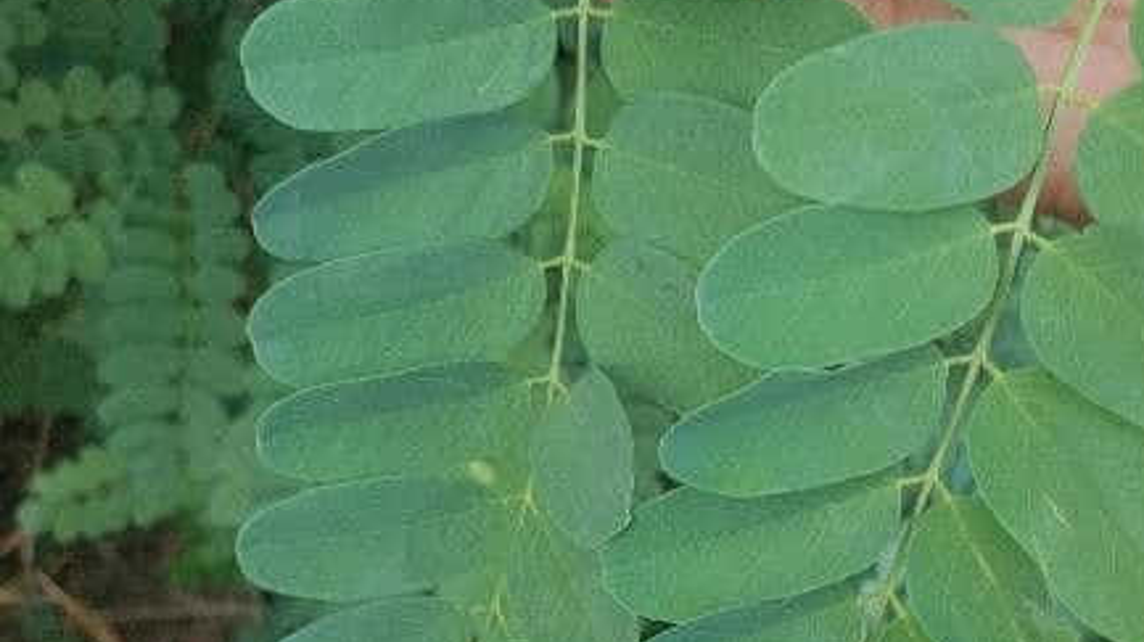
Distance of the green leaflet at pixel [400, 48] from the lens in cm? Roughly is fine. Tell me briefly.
About 53 cm from the camera.
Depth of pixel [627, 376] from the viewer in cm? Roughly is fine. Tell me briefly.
54 cm, roughly.
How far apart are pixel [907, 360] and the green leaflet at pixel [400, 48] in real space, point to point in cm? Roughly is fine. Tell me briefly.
That's roughly 9 cm.
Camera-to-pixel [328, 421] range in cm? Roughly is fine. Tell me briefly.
About 54 cm.
